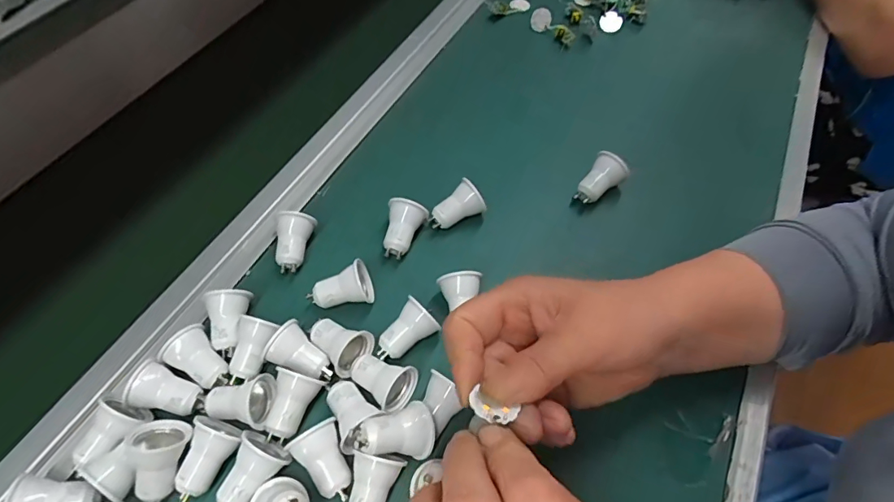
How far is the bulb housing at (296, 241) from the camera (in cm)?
37.1
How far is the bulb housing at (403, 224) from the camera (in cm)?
37.4
